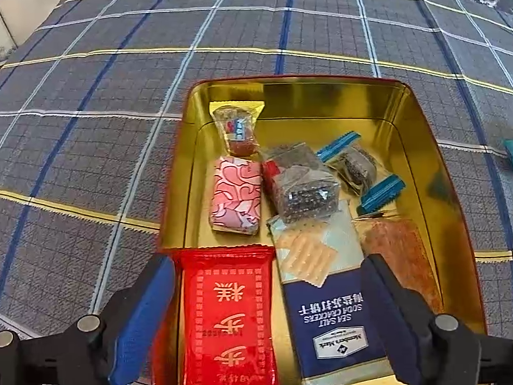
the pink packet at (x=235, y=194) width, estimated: 3.1 cm.
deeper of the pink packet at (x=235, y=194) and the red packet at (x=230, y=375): The pink packet.
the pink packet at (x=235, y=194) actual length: 5.1 cm.
